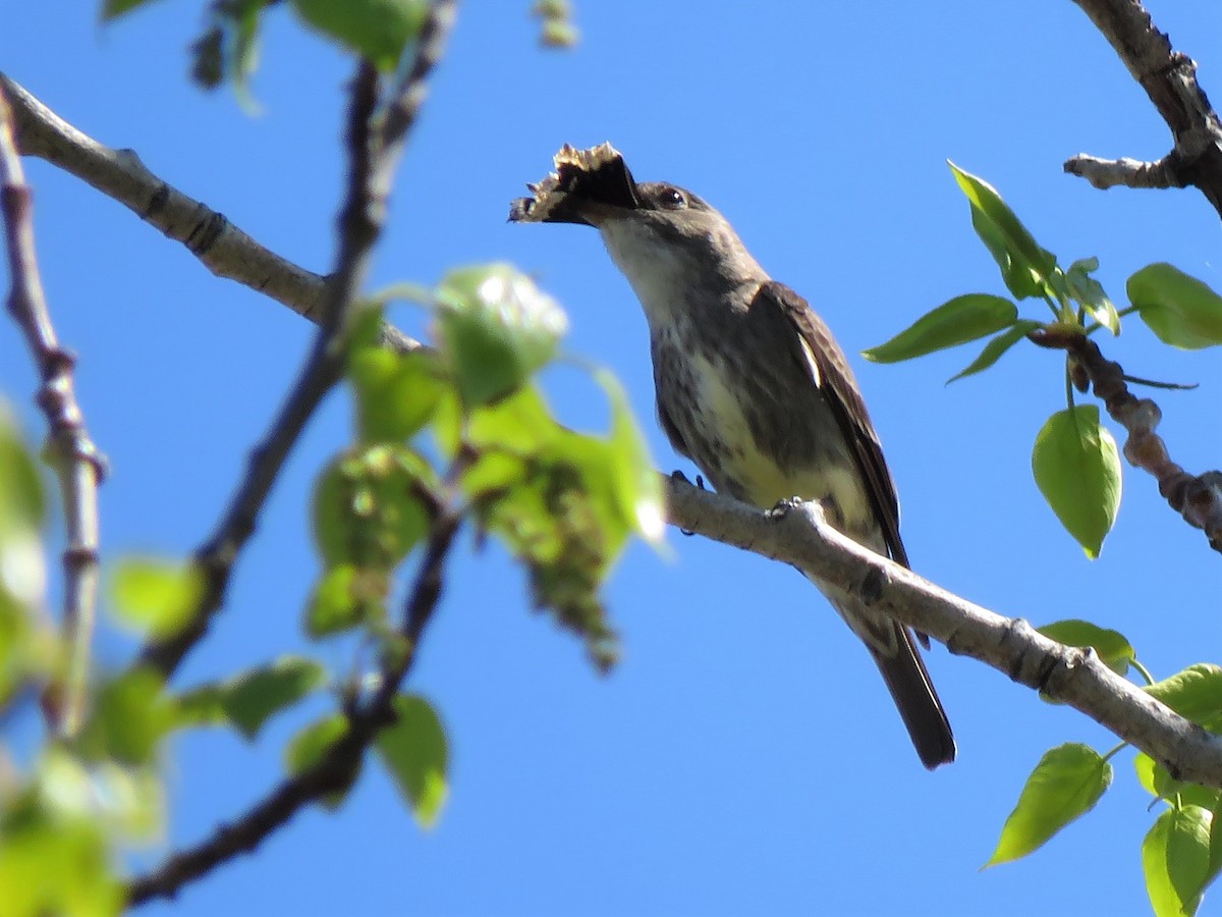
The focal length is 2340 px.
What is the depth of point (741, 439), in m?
0.843
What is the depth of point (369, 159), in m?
0.373
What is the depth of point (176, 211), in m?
0.621
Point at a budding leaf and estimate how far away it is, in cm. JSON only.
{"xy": [947, 326], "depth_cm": 59.3}
